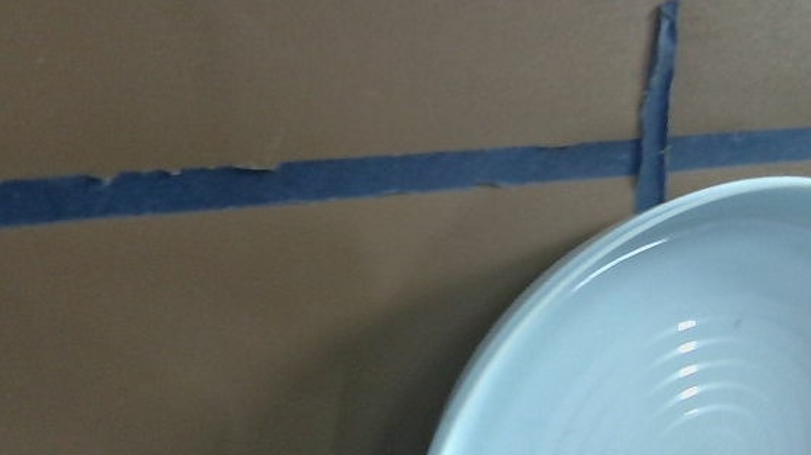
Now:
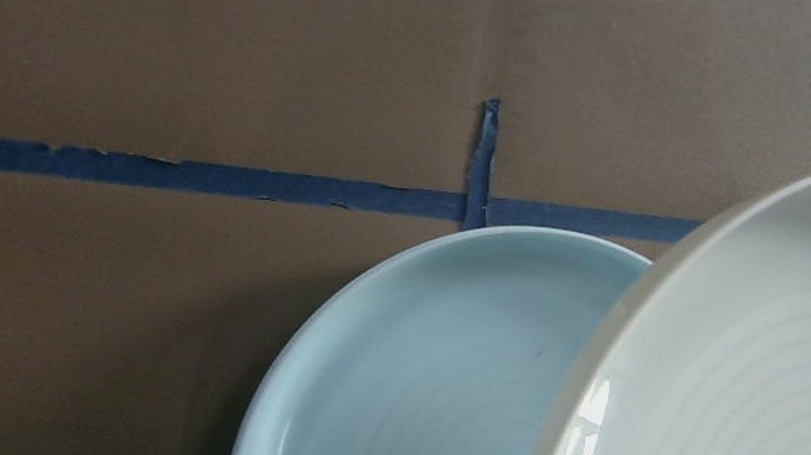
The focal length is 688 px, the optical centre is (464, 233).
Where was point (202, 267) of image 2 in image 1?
[330, 295]
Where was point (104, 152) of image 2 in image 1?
[174, 172]
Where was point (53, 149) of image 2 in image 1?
[107, 180]
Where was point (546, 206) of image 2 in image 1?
[738, 135]
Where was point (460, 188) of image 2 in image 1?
[632, 133]
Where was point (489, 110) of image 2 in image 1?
[665, 17]
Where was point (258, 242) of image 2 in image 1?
[394, 250]
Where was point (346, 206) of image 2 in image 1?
[496, 183]
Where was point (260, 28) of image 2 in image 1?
out of view
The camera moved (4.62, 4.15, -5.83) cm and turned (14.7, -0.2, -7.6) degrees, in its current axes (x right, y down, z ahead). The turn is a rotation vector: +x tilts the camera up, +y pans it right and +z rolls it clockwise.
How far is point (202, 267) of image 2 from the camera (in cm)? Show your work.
In image 1: (330, 295)
Lens distortion: small
Without the rotation = (330, 295) rotated by (-14.7, 0.2, 7.6) degrees = (306, 461)
Disparity in y = 461 − 267 = 194 px
Pixels from centre = 461 − 233 = 228 px
Depth = (focal length × move down − pixels from centre × move ahead) / disparity = (688 × 4.15 − 228 × (-5.83)) / 194 = (2855.2 − (-1329.24)) / 194 = 4184.44 / 194 = 21.6 cm
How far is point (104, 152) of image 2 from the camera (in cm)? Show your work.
In image 1: (174, 172)
Lens distortion: small
Without the rotation = (174, 172) rotated by (-14.7, 0.2, 7.6) degrees = (175, 311)
Disparity in y = 311 − 152 = 159 px
Pixels from centre = 311 − 233 = 78 px
Depth = (focal length × move down − pixels from centre × move ahead) / disparity = (688 × 4.15 − 78 × (-5.83)) / 159 = (2855.2 − (-454.74)) / 159 = 3309.94 / 159 = 20.8 cm
